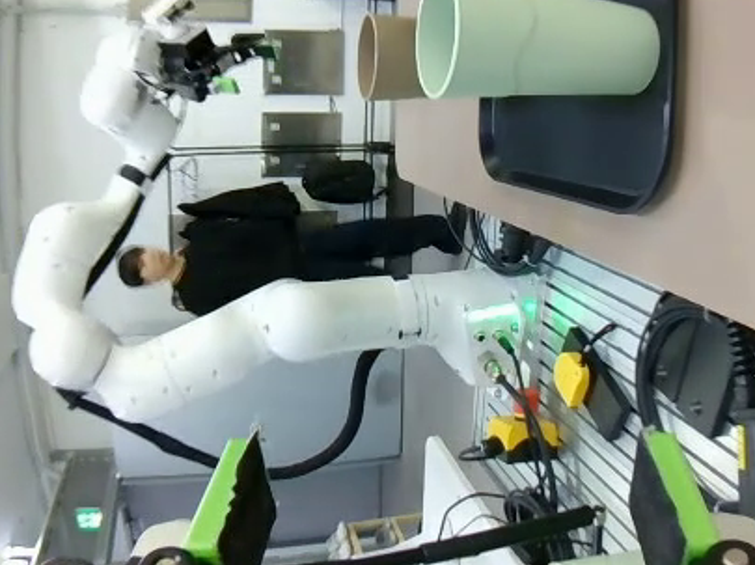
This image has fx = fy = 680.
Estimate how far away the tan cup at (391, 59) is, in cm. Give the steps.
True size ≈ 7.7 cm
Opposite edges: (391, 17), (391, 99)
Size in the image = 99 - 17 = 82 px
Depth = focal length × true size / size in the image = 680 × 7.7 / 82 = 63.9 cm
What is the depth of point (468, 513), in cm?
109.3
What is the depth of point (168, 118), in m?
1.045
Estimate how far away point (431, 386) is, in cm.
406.1
